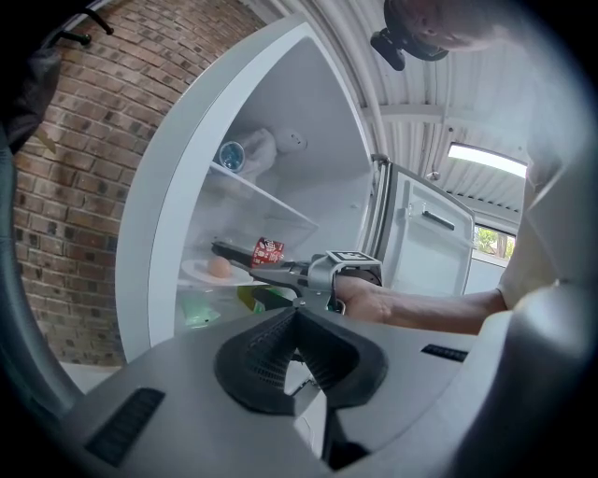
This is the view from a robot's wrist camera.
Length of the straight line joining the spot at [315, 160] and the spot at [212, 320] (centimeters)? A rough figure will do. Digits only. 61
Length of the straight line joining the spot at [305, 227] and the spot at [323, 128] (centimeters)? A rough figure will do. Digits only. 33
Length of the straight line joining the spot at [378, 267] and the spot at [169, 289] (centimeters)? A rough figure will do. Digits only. 22
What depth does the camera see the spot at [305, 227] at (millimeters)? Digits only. 526
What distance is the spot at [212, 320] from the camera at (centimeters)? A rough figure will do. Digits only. 34
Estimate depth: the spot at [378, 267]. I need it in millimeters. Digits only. 170
